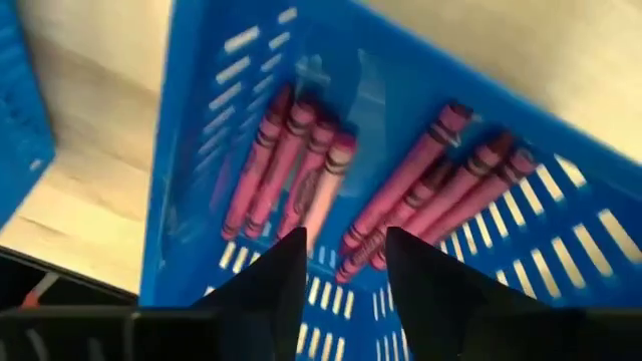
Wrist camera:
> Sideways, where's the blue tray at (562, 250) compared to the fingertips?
Right 6 centimeters
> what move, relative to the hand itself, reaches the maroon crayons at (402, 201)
Right 2 centimeters, up 0 centimeters and forward 2 centimeters
